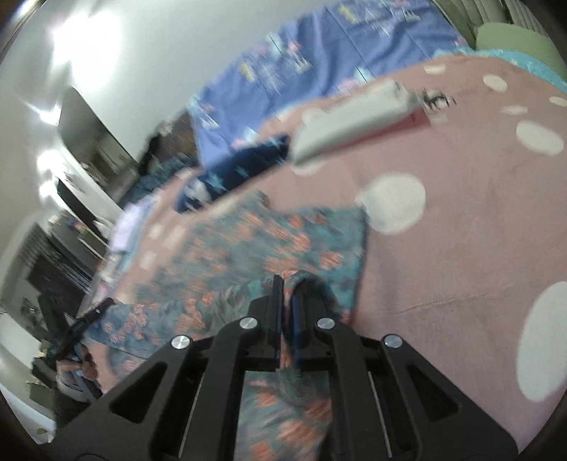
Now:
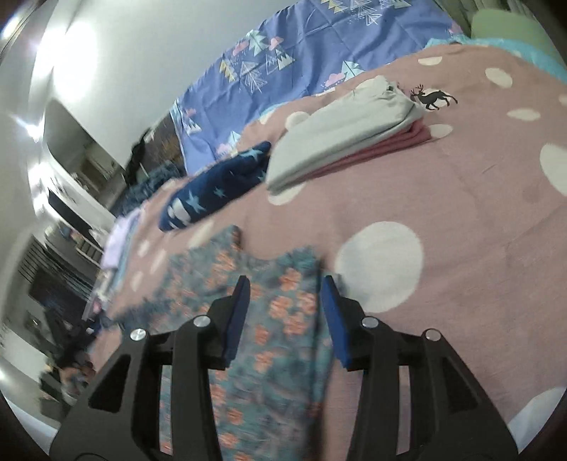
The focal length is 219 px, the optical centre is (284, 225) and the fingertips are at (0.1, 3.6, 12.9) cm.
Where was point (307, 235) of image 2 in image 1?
[330, 190]
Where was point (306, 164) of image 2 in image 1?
[326, 143]
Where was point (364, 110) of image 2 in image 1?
[375, 105]
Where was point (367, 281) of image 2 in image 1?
[382, 212]
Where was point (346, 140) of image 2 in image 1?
[360, 125]
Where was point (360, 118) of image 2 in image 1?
[372, 111]
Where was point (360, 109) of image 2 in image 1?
[371, 105]
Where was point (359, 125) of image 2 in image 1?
[370, 115]
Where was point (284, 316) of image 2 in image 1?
[317, 253]
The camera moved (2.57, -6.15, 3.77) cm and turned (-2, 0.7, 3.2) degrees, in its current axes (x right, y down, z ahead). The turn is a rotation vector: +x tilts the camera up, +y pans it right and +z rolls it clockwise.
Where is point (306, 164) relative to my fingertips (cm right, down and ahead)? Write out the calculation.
Same point in image 1: (326, 143)
Lens distortion: too large to triangulate
Depth by eye ≈ 25.8 cm
Right of the camera ≈ 2.7 cm
Down from the camera ≈ -7.4 cm
From the fingertips = (right, down, depth) − fingertips = (2.7, -7.4, 25.8) − (0.1, 3.6, 12.9) = (2.6, -11.0, 12.9) cm
Between the fingers? no
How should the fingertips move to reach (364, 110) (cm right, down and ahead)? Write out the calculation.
Same point in image 1: (375, 105)
Lens distortion: too large to triangulate
Depth by eye ≈ 25.0 cm
Right of the camera ≈ 10.8 cm
Down from the camera ≈ -15.5 cm
From the fingertips = (right, down, depth) − fingertips = (10.8, -15.5, 25.0) − (0.1, 3.6, 12.9) = (10.7, -19.1, 12.1) cm
Between the fingers? no
